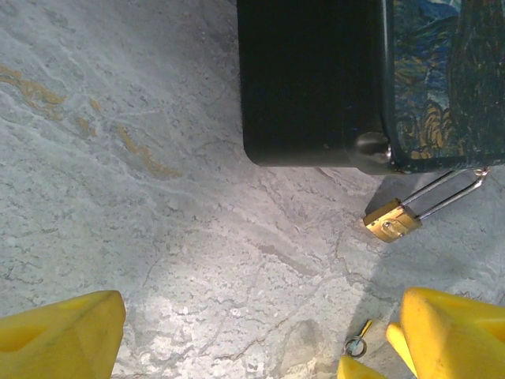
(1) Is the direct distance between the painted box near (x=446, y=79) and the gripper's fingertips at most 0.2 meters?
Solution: yes
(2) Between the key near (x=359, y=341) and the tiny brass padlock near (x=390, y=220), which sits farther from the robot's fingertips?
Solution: the key
